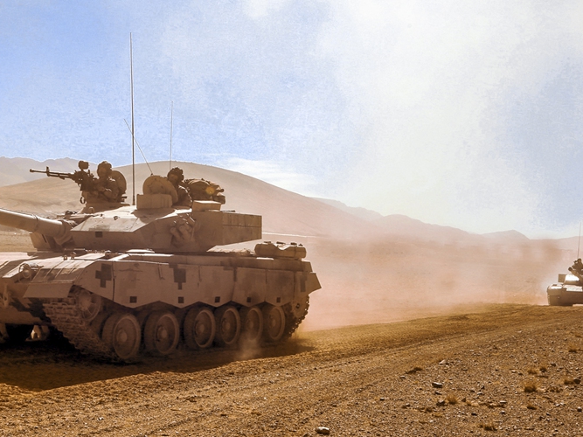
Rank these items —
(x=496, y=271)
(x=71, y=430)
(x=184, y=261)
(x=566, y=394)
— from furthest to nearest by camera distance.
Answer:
1. (x=496, y=271)
2. (x=184, y=261)
3. (x=566, y=394)
4. (x=71, y=430)

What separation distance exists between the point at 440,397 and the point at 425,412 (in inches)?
33.2

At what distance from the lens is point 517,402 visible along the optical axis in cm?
859

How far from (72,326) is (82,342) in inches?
14.3

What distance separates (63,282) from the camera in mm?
11068

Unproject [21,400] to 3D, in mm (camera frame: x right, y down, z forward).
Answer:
(-3015, 2038, 8839)

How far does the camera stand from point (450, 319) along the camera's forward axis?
21.0 m

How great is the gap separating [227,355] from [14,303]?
371 cm

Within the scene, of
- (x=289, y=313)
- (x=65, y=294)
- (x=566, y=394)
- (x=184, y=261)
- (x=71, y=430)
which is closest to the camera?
(x=71, y=430)

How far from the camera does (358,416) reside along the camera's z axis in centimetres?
788

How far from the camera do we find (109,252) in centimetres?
1235

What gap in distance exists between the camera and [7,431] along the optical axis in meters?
7.30

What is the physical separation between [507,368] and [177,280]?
5.24m

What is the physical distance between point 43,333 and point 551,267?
187 ft

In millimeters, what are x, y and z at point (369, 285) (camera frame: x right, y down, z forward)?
(4066, 3522, 42983)

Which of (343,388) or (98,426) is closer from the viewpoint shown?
(98,426)

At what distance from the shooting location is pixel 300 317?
17.1m

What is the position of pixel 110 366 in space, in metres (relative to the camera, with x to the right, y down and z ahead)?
(-2.68, 2.19, 11.80)

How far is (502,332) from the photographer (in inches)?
646

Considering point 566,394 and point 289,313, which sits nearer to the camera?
point 566,394

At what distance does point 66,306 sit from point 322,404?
4439 mm

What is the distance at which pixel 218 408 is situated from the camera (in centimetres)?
851

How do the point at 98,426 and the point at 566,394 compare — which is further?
the point at 566,394
